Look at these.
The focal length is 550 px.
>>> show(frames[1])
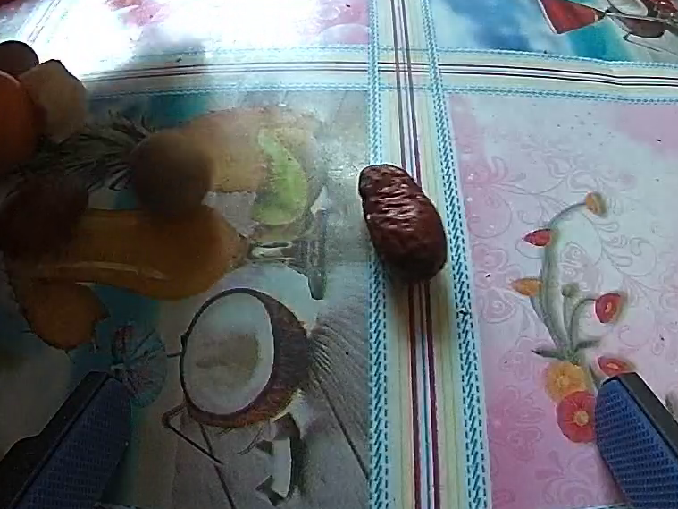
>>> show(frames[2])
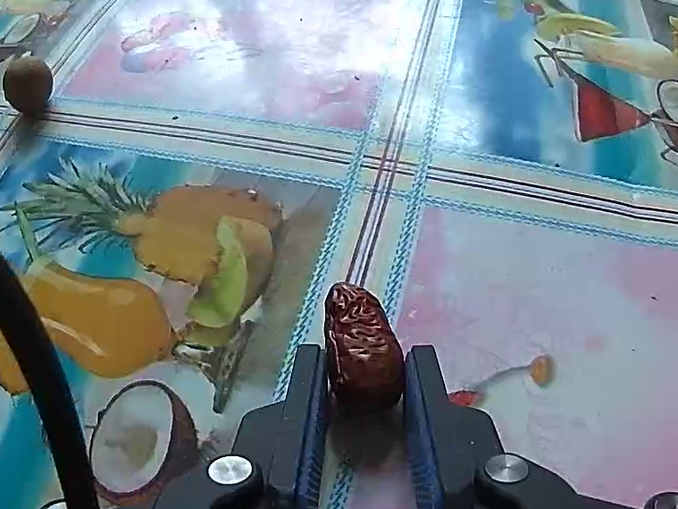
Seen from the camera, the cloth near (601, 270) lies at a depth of 14 cm.
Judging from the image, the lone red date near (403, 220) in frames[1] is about 3 cm long.
